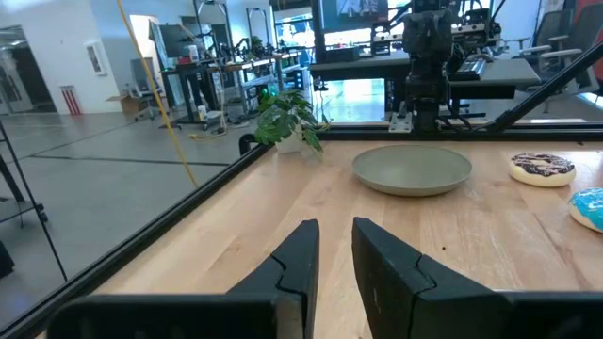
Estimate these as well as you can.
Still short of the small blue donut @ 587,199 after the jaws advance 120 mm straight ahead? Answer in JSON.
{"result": true}
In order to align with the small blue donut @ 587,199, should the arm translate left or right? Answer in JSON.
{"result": "right"}
